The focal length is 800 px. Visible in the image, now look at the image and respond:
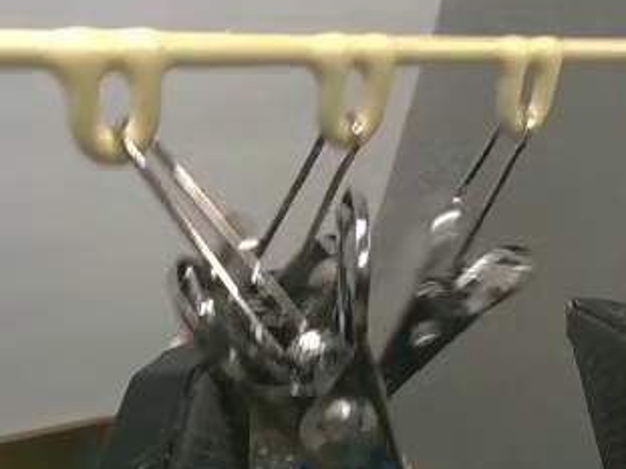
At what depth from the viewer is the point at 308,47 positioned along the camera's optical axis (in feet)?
0.412

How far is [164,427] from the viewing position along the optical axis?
0.078 meters

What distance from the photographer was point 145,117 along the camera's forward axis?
0.326 feet

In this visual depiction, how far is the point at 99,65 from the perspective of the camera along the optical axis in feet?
0.327

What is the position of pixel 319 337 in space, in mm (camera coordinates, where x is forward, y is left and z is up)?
(94, -1, -12)

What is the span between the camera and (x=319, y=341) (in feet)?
0.309

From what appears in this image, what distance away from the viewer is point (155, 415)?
0.263ft

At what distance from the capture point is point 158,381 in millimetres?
86

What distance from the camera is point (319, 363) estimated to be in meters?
0.093

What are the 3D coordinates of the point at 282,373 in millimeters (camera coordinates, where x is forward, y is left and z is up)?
(92, 3, -16)

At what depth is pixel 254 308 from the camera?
0.097 metres

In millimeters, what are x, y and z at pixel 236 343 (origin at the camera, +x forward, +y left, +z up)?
(93, 9, -13)
